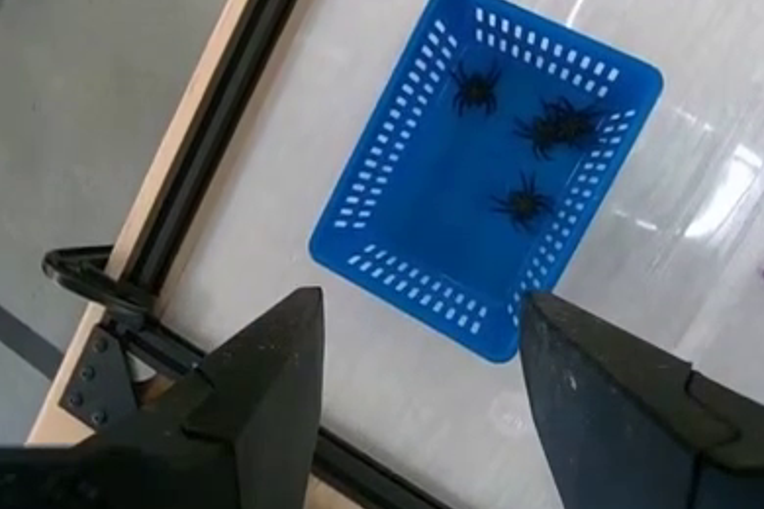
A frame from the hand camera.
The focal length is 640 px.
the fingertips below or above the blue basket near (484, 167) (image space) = below
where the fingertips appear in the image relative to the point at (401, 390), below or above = above
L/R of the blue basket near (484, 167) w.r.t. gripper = right
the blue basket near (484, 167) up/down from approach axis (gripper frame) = down: 4.4 cm
